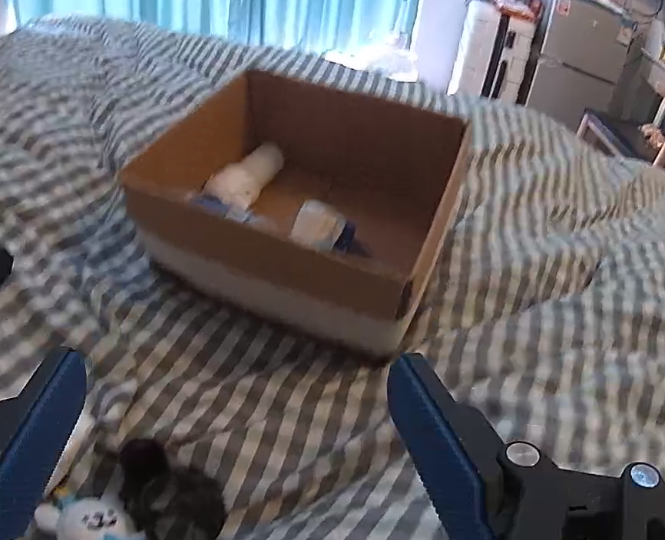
Verify: the spot at (393, 17) has smaller depth from the camera than the spot at (514, 335). Nope
Verify: the spot at (86, 93) has smaller depth from the camera than the spot at (90, 1). Yep
Verify: the spot at (84, 469) has smaller depth from the camera than the spot at (372, 24). Yep
Say the depth of the spot at (415, 250). In mm, please. No need to be exact. Tell me briefly. About 415 millimetres from the camera.
